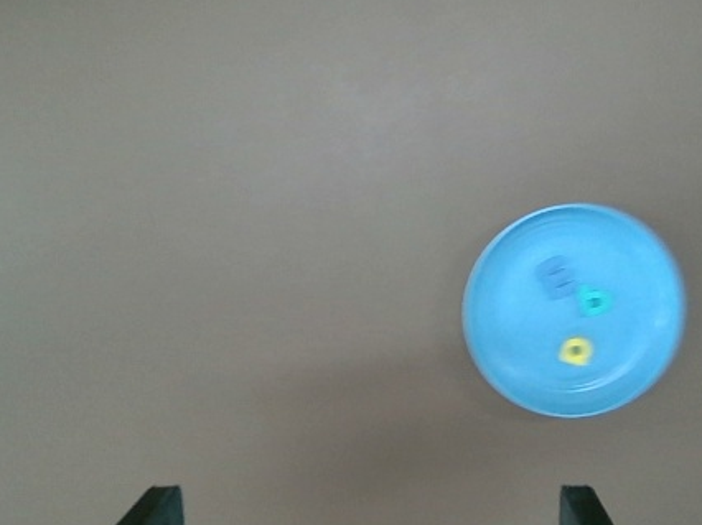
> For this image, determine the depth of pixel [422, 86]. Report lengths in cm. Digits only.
58.4
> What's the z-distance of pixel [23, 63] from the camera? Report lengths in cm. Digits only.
62.2
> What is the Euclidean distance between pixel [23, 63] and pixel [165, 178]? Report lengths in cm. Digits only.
16.9
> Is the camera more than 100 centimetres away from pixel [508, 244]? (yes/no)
No.
